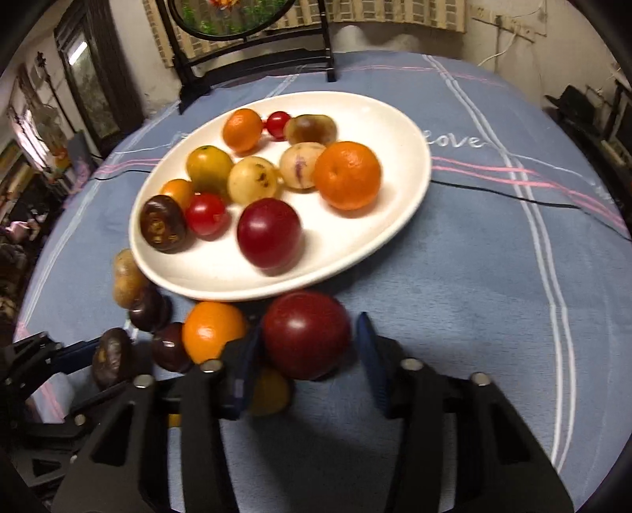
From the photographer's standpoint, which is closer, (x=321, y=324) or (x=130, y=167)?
(x=321, y=324)

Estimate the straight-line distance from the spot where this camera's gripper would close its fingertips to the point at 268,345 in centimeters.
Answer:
3.5

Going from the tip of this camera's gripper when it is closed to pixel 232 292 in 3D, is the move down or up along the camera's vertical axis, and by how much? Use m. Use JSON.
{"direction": "up", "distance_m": 0.020}

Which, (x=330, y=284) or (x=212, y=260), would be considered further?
(x=212, y=260)

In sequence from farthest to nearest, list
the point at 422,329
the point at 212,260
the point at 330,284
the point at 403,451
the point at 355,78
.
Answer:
the point at 355,78 > the point at 212,260 > the point at 330,284 > the point at 422,329 > the point at 403,451

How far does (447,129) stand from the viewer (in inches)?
8.19

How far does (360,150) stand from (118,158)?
0.484 metres

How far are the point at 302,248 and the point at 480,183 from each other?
0.158m

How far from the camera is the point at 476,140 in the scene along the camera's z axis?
187 millimetres

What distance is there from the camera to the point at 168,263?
15.3cm

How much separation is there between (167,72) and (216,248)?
5.023ft

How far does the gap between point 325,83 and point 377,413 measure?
46.8cm

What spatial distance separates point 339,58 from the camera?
0.445 meters

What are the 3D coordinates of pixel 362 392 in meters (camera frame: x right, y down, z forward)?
(0.025, 0.066, 0.105)

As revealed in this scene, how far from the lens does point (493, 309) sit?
0.112 m

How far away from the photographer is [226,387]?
70 millimetres

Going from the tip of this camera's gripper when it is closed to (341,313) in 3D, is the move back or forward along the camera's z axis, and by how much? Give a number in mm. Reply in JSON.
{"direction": "back", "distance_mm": 26}

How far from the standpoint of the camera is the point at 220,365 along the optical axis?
7.5cm

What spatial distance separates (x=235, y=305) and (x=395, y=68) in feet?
1.617

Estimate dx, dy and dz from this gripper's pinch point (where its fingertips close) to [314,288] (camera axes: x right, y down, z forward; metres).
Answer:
(0.000, -0.019, 0.012)

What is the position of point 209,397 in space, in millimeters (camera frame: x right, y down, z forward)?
(-32, 43, 60)

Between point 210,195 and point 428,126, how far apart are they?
231 millimetres

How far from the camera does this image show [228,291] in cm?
11.2

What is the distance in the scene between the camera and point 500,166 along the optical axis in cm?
16.5

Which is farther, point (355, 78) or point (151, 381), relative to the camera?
point (355, 78)

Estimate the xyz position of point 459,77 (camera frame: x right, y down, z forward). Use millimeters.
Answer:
(277, -341, 297)

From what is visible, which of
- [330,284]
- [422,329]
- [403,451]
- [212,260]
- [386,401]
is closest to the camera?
[403,451]
